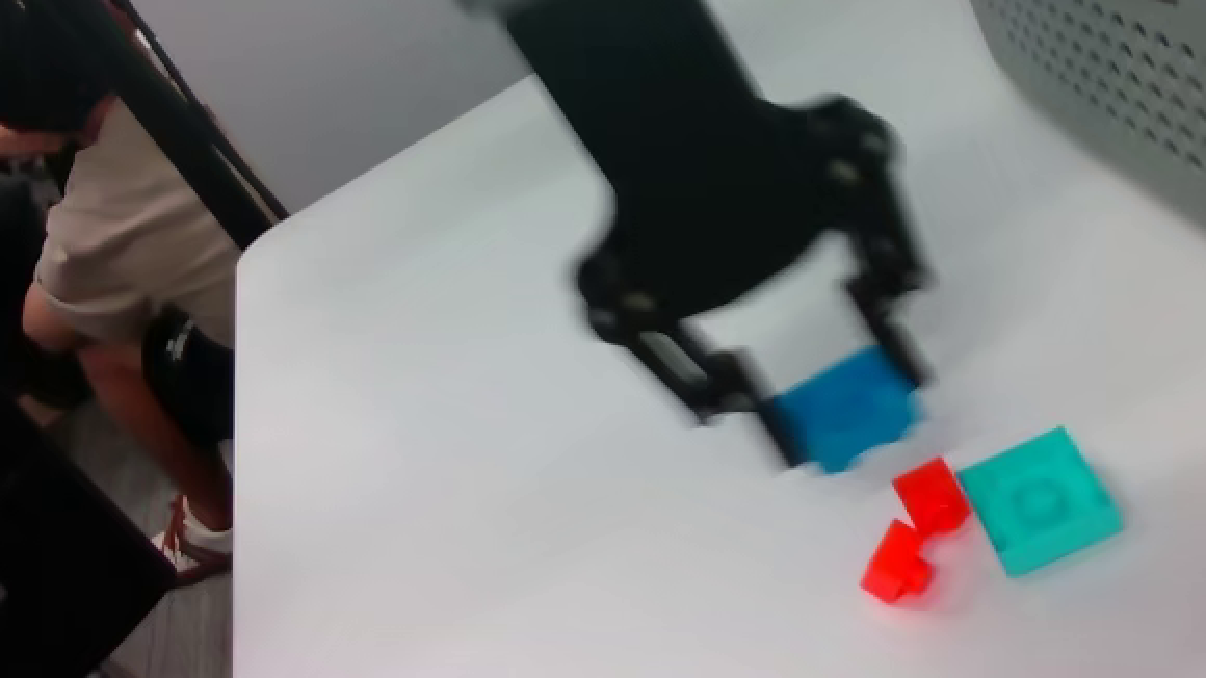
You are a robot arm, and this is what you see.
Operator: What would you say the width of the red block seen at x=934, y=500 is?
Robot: To fit around the red block seen at x=934, y=500, the fingers should spread 15 mm.
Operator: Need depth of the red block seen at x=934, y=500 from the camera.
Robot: The z-distance from the camera to the red block seen at x=934, y=500 is 341 mm.
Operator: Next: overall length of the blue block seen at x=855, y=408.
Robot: The estimate for the length of the blue block seen at x=855, y=408 is 35 mm.
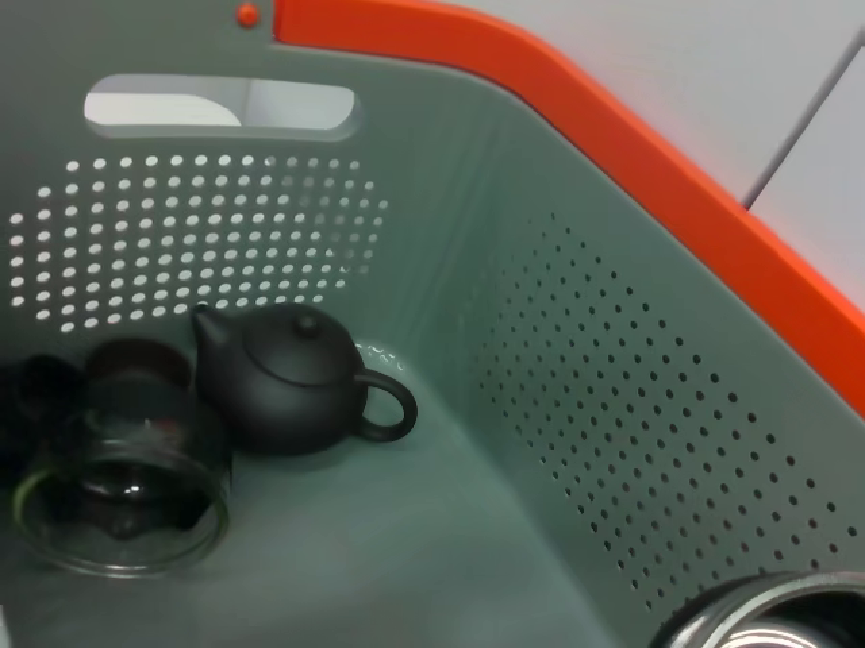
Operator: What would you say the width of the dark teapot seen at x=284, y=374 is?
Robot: To fit around the dark teapot seen at x=284, y=374, the fingers should spread 89 mm.
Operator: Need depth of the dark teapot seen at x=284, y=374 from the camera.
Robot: The z-distance from the camera to the dark teapot seen at x=284, y=374 is 367 mm.
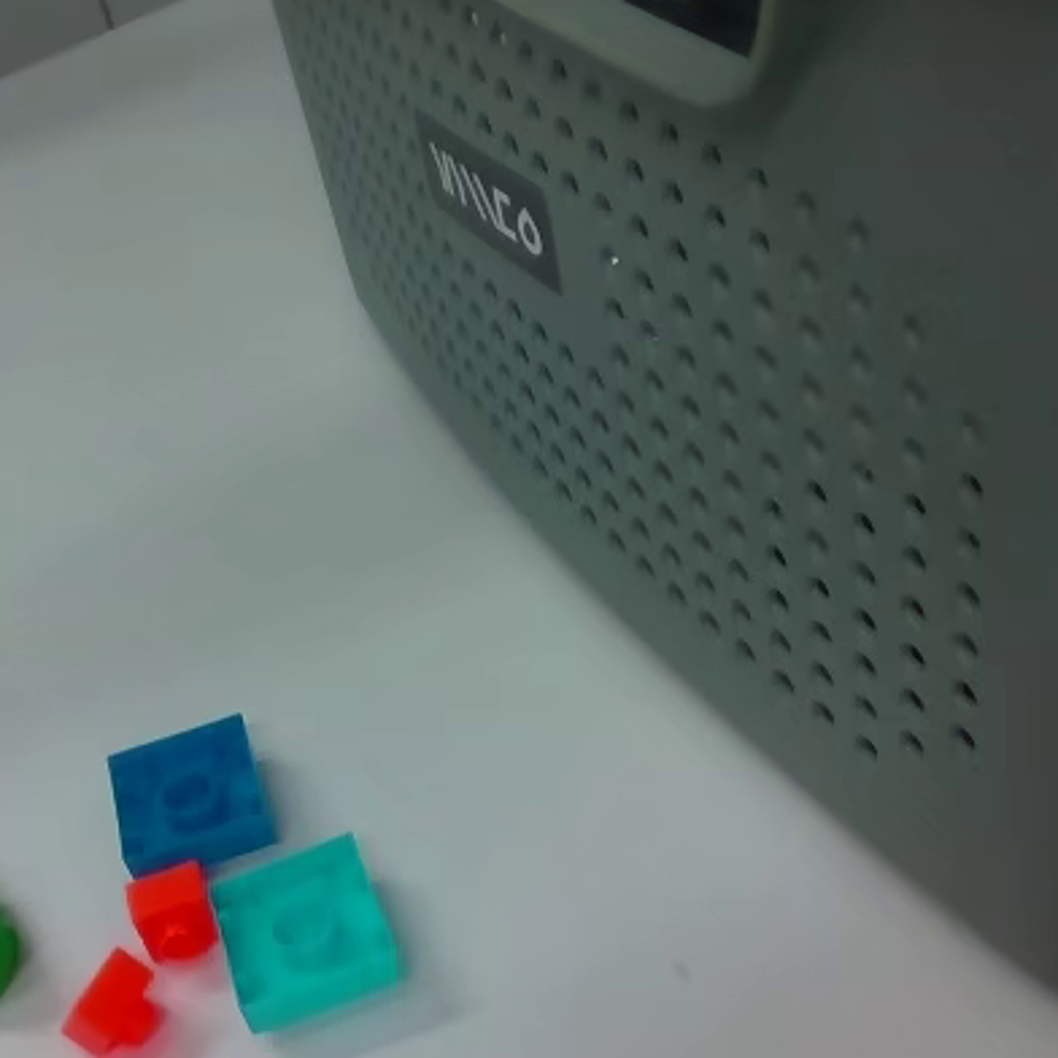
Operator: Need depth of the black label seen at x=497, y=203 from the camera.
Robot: The z-distance from the camera to the black label seen at x=497, y=203 is 313 mm.
